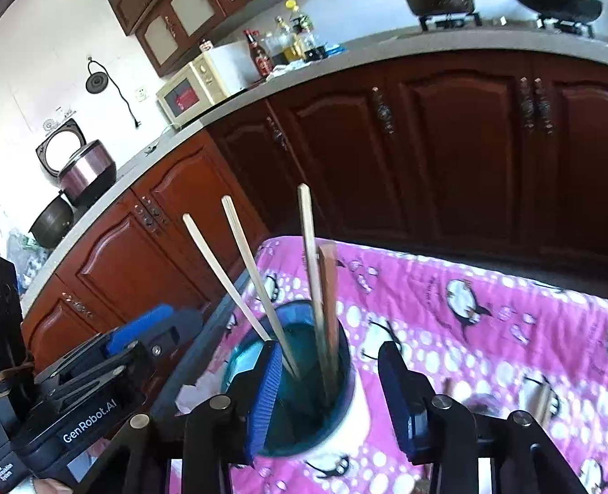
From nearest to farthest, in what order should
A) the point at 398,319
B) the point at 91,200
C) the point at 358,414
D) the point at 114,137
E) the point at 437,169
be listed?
the point at 358,414, the point at 398,319, the point at 437,169, the point at 91,200, the point at 114,137

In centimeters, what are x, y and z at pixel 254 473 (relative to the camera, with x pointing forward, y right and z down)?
(23.5, -6.3, 25.3)

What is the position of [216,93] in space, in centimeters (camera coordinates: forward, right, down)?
(116.6, -43.4, -75.7)

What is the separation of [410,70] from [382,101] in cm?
12.9

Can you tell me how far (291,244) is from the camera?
1.450ft

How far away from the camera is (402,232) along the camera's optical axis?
100.3 cm

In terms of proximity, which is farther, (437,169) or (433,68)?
(437,169)

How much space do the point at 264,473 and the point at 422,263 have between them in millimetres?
305

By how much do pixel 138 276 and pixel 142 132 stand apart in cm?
93.1

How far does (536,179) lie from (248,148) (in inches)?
40.74

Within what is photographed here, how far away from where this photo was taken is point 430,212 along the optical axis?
34.20 inches

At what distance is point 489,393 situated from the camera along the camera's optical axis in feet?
0.663

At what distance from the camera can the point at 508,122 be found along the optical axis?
51.0cm

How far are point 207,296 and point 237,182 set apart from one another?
549mm

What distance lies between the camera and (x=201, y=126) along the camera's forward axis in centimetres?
109.2

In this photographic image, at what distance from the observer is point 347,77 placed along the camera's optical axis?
677mm

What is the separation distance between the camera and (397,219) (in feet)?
3.193

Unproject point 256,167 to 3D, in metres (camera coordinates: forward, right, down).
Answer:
(1.152, -0.207, -0.341)

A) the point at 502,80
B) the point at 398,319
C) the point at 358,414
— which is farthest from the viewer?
the point at 502,80

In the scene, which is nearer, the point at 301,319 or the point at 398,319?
the point at 301,319

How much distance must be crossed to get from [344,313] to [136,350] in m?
0.266

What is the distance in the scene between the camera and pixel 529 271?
744mm

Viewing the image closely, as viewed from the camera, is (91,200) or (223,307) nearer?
(91,200)
